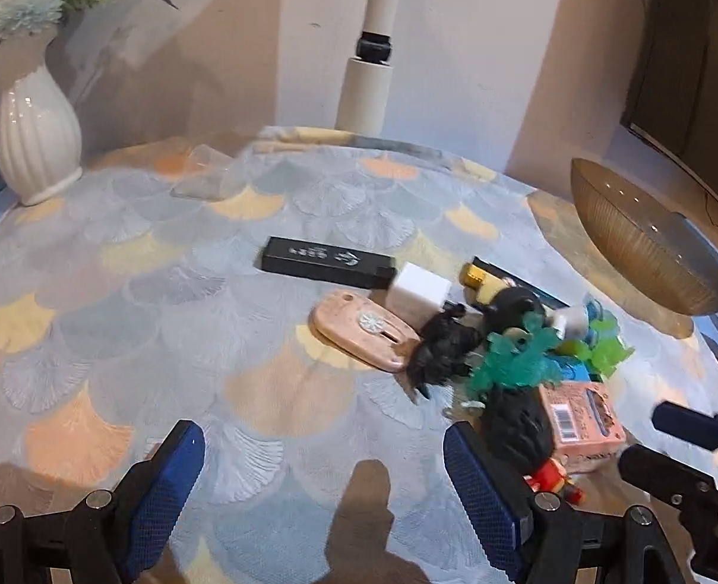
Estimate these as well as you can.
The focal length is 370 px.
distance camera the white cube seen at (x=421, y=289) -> Estimated at 18.6 centimeters.
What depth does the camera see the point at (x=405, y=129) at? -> I'd say 43.0 centimeters.
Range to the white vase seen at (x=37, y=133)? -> Estimated at 20.0 centimeters.
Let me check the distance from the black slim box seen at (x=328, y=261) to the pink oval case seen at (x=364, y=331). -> roughly 5.3 centimeters
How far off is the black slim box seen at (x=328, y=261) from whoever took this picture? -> Roughly 21.2 centimeters from the viewpoint.
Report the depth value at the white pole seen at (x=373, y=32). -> I'd say 28.1 centimeters.
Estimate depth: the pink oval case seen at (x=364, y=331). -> Maybe 17.9 centimeters.
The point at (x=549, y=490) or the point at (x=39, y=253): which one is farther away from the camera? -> Probably the point at (x=39, y=253).
